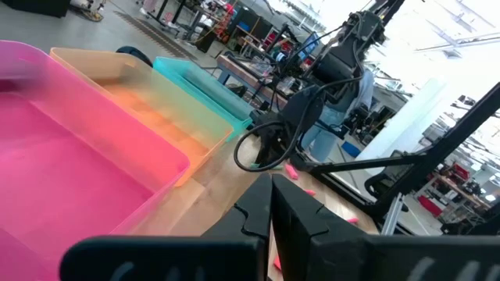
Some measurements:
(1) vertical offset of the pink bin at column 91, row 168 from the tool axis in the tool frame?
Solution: Shift 2.9 in down.
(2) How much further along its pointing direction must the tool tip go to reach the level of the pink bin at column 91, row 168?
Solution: About 6.8 in, forward only.
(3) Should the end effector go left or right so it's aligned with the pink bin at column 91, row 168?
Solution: Left, that's it.
